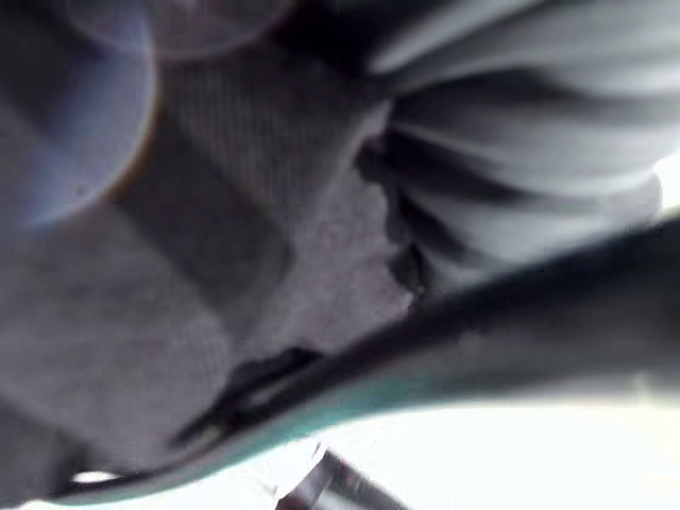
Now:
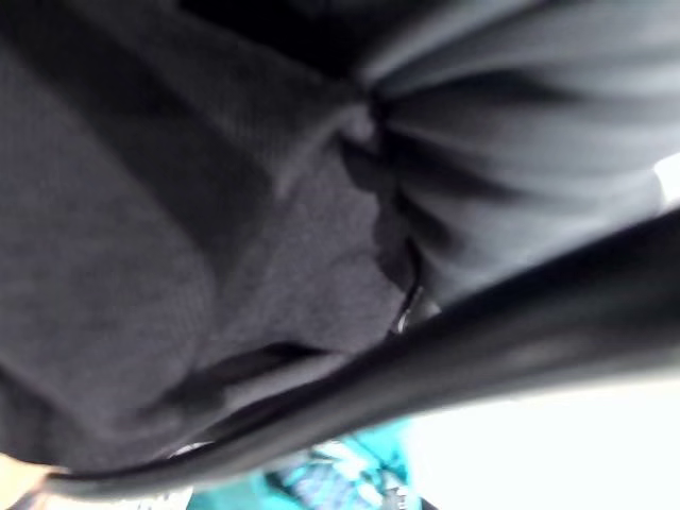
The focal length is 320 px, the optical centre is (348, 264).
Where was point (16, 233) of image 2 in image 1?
out of view
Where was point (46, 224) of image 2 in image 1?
out of view
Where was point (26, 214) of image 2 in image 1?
out of view
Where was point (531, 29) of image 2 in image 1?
on the gripper
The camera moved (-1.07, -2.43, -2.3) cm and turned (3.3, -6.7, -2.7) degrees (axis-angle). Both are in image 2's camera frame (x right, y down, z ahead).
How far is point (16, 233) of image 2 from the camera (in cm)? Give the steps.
Match in image 1: out of view, so can't triangulate
Depth by eye ≈ 6.1 cm
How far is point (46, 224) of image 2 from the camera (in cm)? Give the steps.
Match in image 1: out of view, so can't triangulate
Depth by eye ≈ 6.1 cm
